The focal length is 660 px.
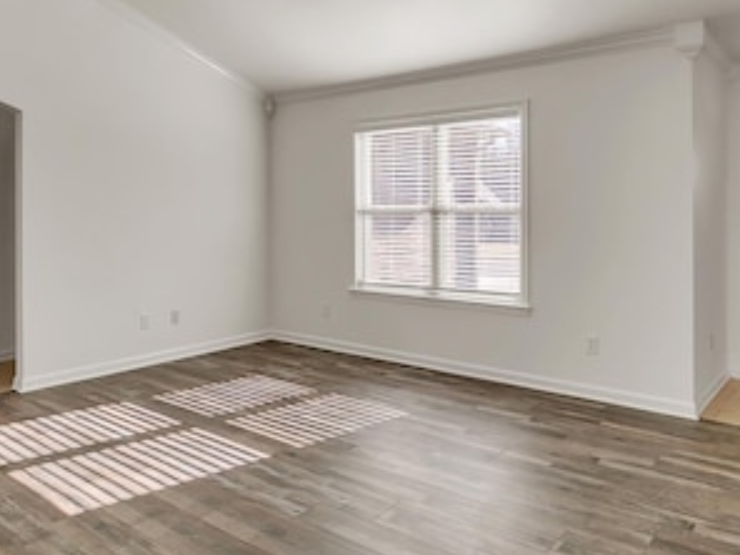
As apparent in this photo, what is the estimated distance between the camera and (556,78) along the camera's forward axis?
4.95 meters

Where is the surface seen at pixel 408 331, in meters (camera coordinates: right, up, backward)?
(0.32, -0.45, -5.94)

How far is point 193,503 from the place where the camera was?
3.12 m

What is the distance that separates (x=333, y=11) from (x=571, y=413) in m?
3.26

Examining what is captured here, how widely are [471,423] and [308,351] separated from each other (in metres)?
2.45

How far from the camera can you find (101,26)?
5107mm

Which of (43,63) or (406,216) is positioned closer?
(43,63)

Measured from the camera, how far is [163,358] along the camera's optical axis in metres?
5.85

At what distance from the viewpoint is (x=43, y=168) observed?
488cm

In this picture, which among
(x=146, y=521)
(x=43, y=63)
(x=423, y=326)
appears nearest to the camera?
(x=146, y=521)

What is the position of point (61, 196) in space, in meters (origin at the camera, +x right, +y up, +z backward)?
(-2.42, 0.65, -5.01)

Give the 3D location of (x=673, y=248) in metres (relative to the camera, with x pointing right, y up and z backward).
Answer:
(2.01, 0.22, -4.53)

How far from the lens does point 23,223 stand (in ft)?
15.7

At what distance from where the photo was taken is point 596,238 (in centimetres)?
486

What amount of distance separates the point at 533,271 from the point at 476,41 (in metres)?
1.80

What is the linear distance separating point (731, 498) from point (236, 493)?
232 centimetres

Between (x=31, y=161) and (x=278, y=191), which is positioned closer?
(x=31, y=161)

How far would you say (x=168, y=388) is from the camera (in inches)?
199

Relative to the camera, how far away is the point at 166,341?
5888mm

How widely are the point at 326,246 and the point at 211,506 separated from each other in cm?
366

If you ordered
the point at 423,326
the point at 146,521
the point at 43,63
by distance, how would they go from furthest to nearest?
the point at 423,326 → the point at 43,63 → the point at 146,521

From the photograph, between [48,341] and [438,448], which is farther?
[48,341]

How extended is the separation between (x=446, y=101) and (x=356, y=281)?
73.1 inches
